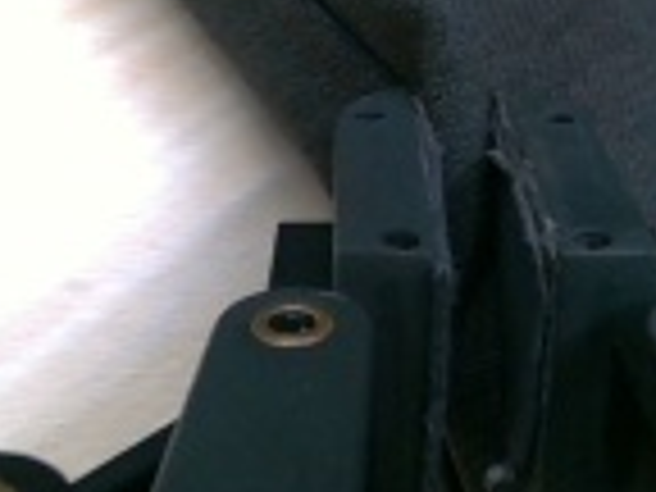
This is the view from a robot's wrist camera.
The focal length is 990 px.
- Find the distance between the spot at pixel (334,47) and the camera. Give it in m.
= 0.12
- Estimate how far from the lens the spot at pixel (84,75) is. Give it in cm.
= 13
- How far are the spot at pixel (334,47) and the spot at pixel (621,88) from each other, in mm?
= 42
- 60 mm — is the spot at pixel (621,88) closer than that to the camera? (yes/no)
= no
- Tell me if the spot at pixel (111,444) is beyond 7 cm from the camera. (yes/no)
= yes
